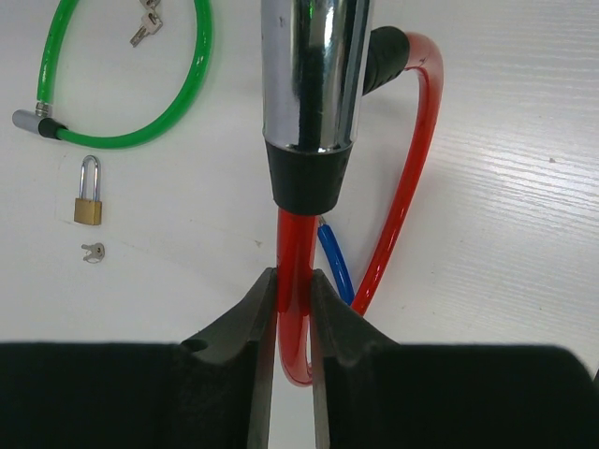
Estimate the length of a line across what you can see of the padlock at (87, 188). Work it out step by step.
Real size ≈ 7.4 cm
Endpoints: (87, 155), (87, 224)
Apparent size = 224 - 155 = 69 px
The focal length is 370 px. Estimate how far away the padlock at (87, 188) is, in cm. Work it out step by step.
Distance from the camera = focal length × real size / apparent size = 370 × 7.4 / 69 = 39.7 cm
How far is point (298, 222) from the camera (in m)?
0.109
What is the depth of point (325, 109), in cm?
8.2
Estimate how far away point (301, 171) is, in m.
0.092
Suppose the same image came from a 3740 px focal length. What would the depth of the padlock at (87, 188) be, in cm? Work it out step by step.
Distance from the camera = focal length × real size / apparent size = 3740 × 7.4 / 69 = 401.1 cm
